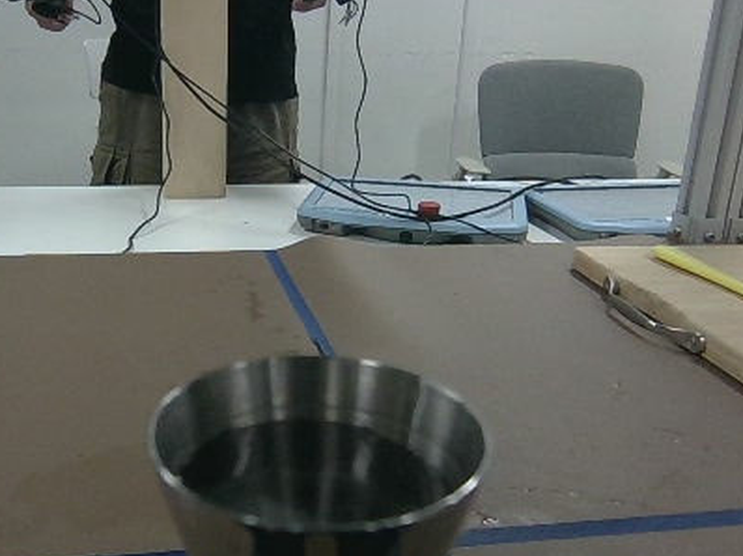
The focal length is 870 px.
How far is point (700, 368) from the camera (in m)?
0.516
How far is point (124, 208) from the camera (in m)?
1.257
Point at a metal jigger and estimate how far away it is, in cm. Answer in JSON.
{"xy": [322, 478], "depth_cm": 20.6}
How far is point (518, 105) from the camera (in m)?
2.303
